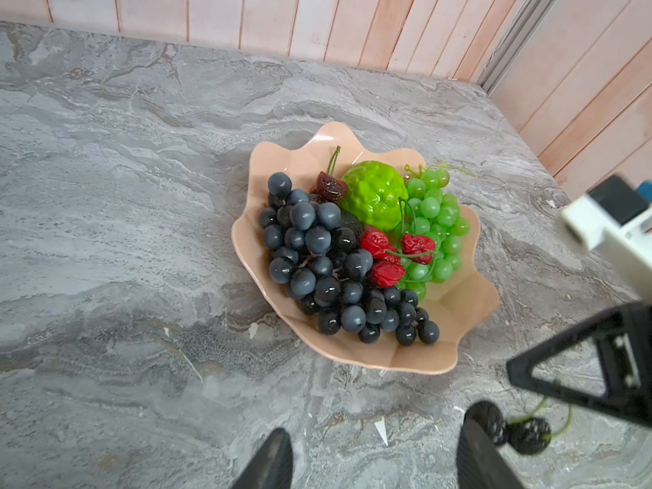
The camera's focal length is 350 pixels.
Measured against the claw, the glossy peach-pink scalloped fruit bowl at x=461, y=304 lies right.
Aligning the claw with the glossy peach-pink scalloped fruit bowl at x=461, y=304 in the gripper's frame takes 8.7 cm to the right and 10.9 cm down.
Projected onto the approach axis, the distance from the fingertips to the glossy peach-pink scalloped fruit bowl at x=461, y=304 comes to 21.3 cm.
